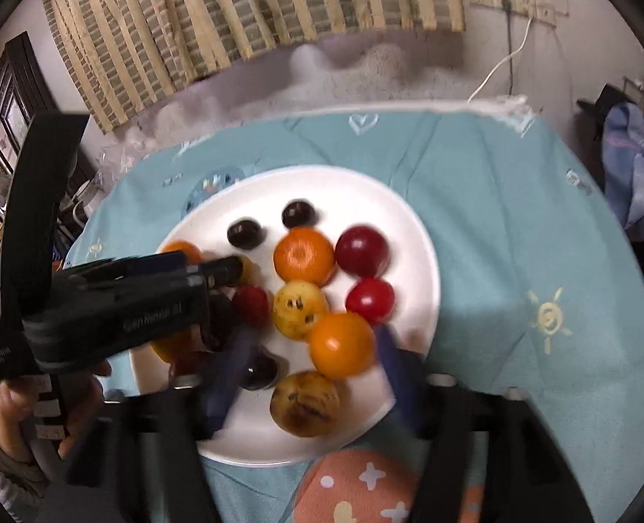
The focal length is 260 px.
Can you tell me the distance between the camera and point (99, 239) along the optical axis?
35.0cm

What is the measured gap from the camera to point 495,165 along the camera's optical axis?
219mm

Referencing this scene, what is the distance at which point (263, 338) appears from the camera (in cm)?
18.3

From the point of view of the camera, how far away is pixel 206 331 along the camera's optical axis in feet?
0.509

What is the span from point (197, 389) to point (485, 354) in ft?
0.512

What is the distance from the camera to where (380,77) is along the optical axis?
0.683 m

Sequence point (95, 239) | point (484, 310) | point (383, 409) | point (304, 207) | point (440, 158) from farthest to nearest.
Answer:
point (95, 239) > point (440, 158) > point (304, 207) > point (484, 310) > point (383, 409)

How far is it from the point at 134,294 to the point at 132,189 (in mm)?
505

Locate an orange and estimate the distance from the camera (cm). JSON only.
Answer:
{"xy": [342, 345], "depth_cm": 13.1}

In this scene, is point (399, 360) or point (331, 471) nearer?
point (399, 360)

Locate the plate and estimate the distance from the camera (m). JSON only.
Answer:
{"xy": [405, 223], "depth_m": 0.183}

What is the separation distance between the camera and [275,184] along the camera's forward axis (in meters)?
0.253

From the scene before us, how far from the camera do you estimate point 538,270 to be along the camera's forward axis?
5.93 inches

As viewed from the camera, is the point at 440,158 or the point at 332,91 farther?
the point at 332,91

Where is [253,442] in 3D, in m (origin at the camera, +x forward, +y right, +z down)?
(0.129, -0.041, 0.111)

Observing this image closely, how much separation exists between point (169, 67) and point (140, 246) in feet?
2.271

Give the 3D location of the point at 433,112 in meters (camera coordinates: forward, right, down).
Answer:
(0.307, 0.160, -0.212)

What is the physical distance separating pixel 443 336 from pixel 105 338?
0.177m

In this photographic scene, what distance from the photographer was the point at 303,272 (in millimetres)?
176
